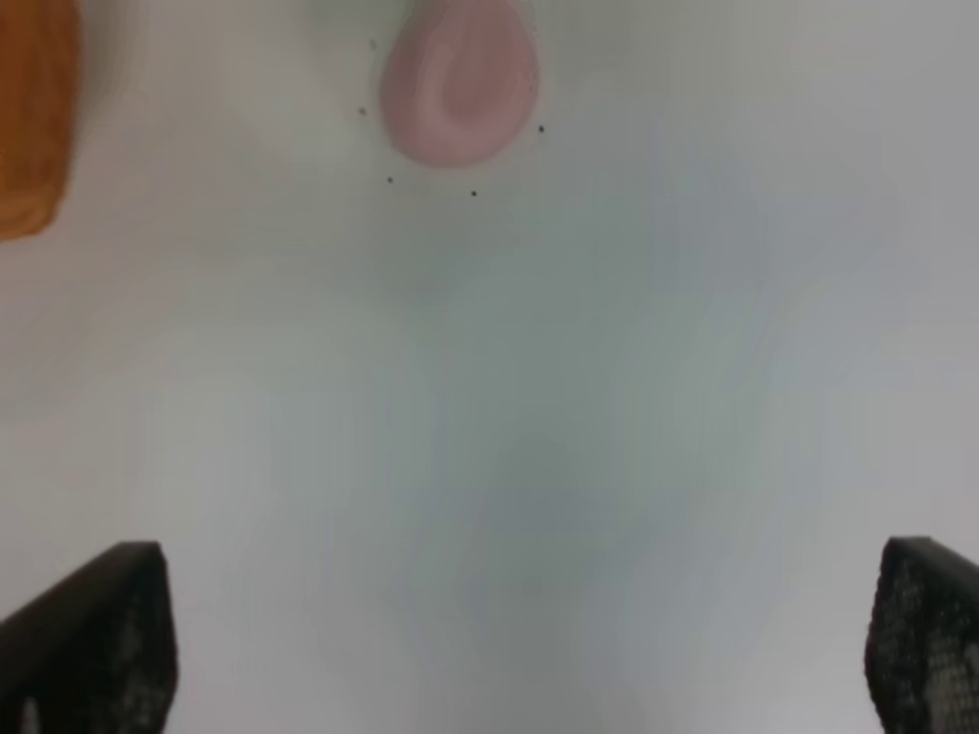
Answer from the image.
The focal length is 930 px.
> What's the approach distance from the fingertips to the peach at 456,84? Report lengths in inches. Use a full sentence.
The fingertips would draw even with the peach at 456,84 after a forward move of 11.0 inches.
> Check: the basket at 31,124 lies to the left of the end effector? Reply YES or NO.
YES
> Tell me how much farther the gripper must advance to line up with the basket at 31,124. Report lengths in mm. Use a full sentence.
Only counting the approach direction, the basket at 31,124 is forward of the fingertip plane by 243 millimeters.
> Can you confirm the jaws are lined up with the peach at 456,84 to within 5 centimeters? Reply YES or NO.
YES
